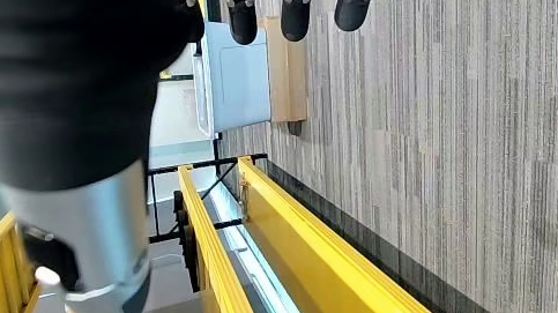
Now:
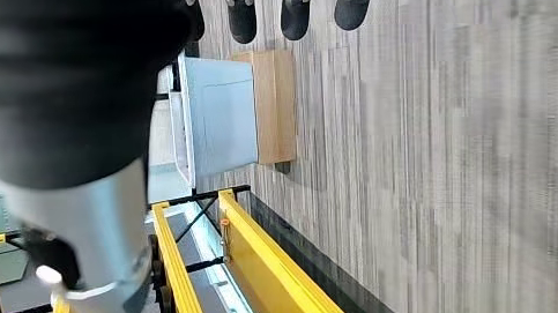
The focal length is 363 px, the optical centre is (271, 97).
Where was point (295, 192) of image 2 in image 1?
[305, 150]
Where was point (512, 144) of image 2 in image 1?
[478, 67]
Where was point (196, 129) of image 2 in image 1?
[216, 87]
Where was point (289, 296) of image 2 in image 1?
[296, 234]
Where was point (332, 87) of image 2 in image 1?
[336, 44]
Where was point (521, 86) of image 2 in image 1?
[484, 14]
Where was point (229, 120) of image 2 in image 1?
[245, 81]
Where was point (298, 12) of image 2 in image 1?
on the gripper
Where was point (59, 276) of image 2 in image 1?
on the gripper
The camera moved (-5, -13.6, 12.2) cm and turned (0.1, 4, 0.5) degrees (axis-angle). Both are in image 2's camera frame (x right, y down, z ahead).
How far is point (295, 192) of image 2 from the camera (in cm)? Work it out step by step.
In image 1: (305, 150)
Lens distortion: small
Corrected for the turn = (305, 150) rotated by (-0.1, -4, -0.5) degrees = (280, 150)
Disparity in y = 150 − 192 = -42 px
Pixels from centre = 150 − 97 = 53 px
Depth = (focal length × move down − pixels from centre × move ahead) / disparity = (363 × (-13.6) − 53 × 12.2) / (-42) = (-4936.8 − 646.6) / (-42) = -5583.4 / (-42) = 132.9 cm
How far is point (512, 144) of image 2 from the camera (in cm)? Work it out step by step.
In image 1: (478, 67)
Lens distortion: small
Corrected for the turn = (478, 67) rotated by (-0.1, -4, -0.5) degrees = (445, 67)
Disparity in y = 67 − 144 = -77 px
Pixels from centre = 67 − 97 = -30 px
Depth = (focal length × move down − pixels from centre × move ahead) / disparity = (363 × (-13.6) − (-30) × 12.2) / (-77) = (-4936.8 − (-366)) / (-77) = -4570.8 / (-77) = 59.4 cm
